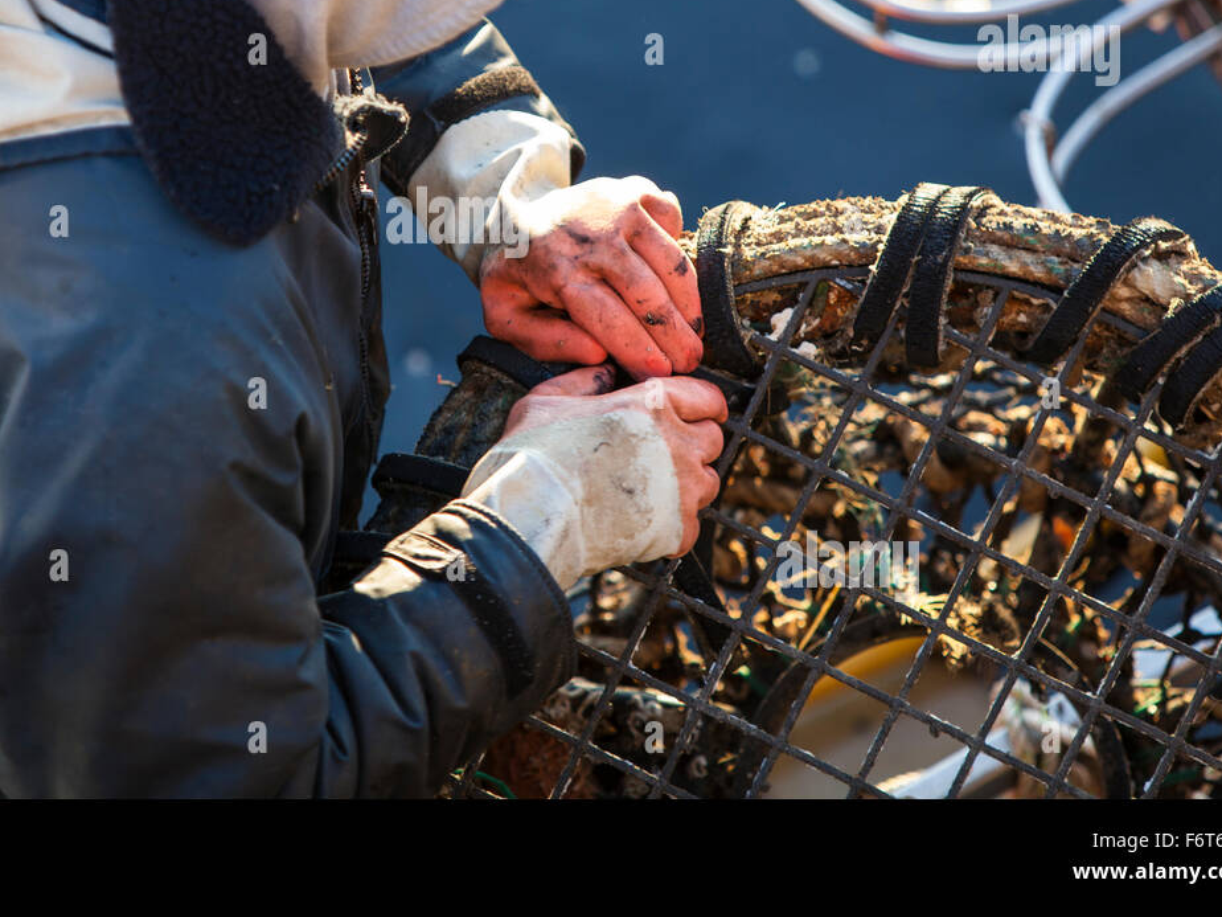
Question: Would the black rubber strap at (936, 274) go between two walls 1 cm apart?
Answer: No.

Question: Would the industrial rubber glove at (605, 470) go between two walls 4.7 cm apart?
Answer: No.

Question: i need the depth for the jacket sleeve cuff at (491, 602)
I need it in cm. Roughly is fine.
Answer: About 111 cm from the camera.

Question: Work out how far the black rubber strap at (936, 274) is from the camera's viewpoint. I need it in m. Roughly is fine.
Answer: The depth is 1.18 m.

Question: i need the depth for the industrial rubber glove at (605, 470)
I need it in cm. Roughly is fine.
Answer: I'd estimate 115 cm.

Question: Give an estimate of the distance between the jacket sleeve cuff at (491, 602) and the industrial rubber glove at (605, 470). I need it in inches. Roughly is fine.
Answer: Best guess: 4 in.

